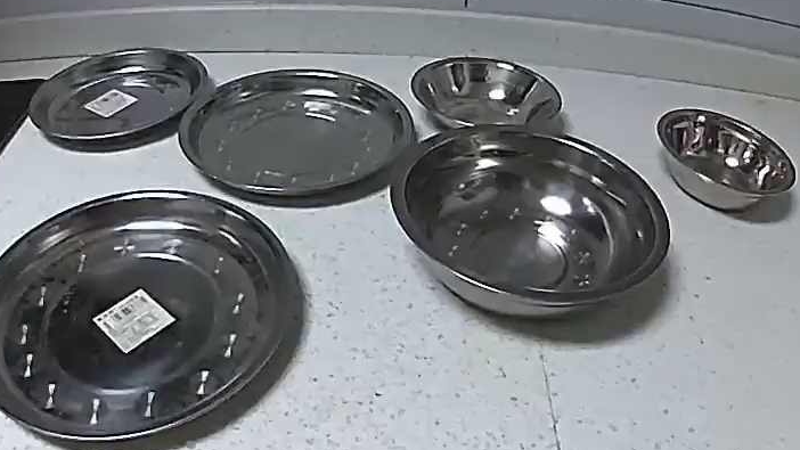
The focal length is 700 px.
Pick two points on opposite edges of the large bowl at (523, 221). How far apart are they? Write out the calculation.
Real size ≈ 17.2 cm
Opposite edges: (391, 196), (666, 252)
Size in pixels = sqrt((666 - 391)^2 + (252 - 196)^2) = 281 px
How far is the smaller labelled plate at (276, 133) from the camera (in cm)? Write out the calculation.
Real size ≈ 18.9 cm
Opposite edges: (179, 135), (416, 135)
Size in pixels = 416 - 179 = 237 px
Depth = focal length * real size / size in pixels = 700 * 18.9 / 237 = 55.8 cm
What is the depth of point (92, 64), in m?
0.622
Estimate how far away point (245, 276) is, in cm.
43.0
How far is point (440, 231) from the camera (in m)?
0.461
